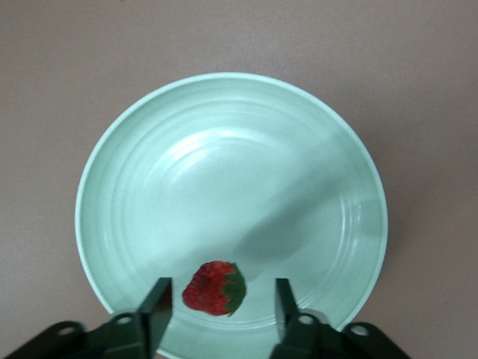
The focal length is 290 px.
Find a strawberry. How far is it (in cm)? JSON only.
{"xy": [214, 292], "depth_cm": 15.4}
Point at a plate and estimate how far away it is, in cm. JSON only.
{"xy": [229, 166], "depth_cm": 19.7}
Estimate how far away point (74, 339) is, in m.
0.101
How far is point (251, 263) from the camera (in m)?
0.208
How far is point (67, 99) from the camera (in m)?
0.198
